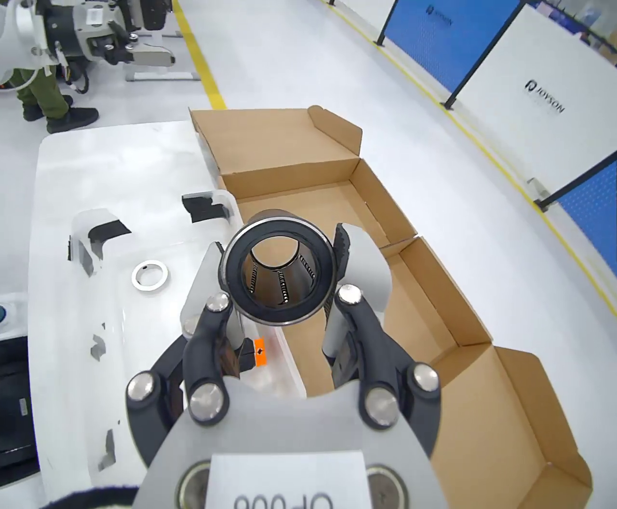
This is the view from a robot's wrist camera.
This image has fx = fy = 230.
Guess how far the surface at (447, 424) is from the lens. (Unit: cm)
Roughly 28.4 cm
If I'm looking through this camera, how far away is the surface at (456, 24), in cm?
Roughly 212.9 cm
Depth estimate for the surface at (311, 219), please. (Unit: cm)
Roughly 47.4 cm
